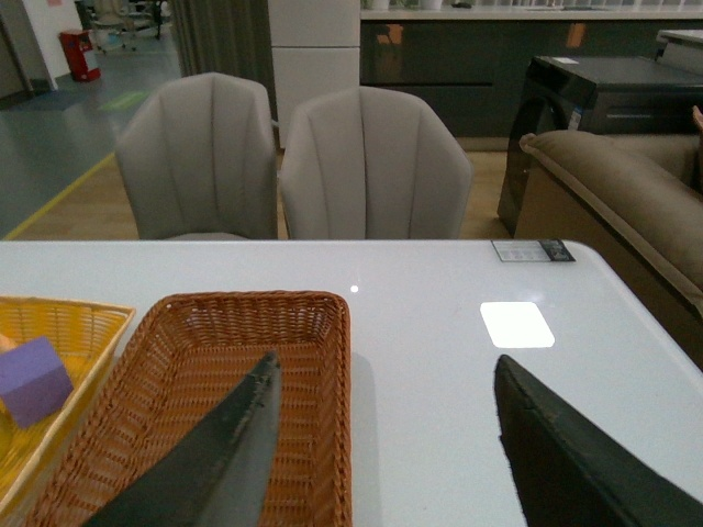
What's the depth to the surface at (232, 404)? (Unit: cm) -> roughly 7.9 cm
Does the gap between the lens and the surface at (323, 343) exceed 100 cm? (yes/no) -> no
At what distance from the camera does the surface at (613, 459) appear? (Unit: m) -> roughly 0.067 m
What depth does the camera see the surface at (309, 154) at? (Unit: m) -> roughly 1.025 m
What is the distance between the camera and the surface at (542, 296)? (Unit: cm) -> roughly 70.6 cm
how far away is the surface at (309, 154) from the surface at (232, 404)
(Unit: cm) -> roughly 99.3 cm
